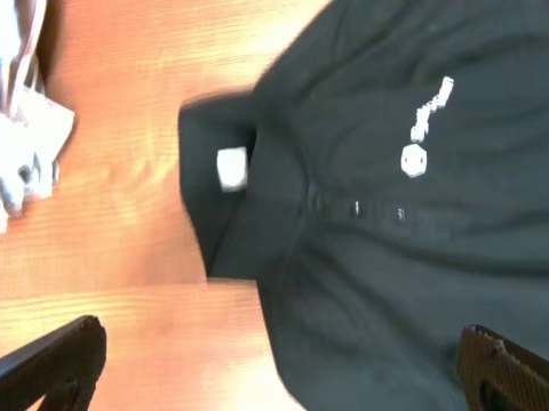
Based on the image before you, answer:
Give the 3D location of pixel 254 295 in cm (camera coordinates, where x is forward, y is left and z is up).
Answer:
(36.5, 1.9, -8.8)

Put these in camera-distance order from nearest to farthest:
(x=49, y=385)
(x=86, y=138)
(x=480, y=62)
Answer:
(x=49, y=385)
(x=480, y=62)
(x=86, y=138)

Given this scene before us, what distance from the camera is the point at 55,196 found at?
0.367 metres

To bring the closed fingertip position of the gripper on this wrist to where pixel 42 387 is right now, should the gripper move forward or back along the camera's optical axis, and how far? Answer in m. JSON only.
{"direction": "back", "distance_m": 0.021}

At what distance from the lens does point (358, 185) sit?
1.152 feet

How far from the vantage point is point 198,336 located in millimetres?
372

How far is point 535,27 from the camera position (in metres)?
0.330

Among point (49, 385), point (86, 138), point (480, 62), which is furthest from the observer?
point (86, 138)

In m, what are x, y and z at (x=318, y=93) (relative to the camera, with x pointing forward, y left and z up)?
(0.346, -0.041, 0.105)

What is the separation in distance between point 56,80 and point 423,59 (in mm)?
346

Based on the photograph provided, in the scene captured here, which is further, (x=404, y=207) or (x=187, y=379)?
(x=187, y=379)

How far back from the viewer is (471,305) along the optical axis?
1.166 ft

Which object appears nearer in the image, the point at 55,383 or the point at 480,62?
the point at 55,383

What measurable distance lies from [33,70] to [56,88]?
0.031 m

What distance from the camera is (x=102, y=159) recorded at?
1.186 feet

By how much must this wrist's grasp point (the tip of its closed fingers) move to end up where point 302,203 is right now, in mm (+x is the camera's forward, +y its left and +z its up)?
(260, -25, 36)

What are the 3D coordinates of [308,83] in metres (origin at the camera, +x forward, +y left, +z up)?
(0.346, -0.032, 0.113)

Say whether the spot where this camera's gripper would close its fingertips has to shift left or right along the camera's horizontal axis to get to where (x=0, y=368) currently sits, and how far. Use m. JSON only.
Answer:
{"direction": "left", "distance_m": 0.050}

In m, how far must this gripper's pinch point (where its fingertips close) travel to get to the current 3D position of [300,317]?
0.282

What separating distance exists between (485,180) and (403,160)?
0.265 ft

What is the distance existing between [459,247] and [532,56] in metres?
0.188

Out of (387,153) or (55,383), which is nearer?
(55,383)

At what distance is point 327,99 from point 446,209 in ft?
0.504

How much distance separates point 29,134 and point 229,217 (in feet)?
0.603

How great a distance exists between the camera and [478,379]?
0.084 meters

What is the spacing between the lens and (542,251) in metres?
0.347

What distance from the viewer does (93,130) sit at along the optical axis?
359mm
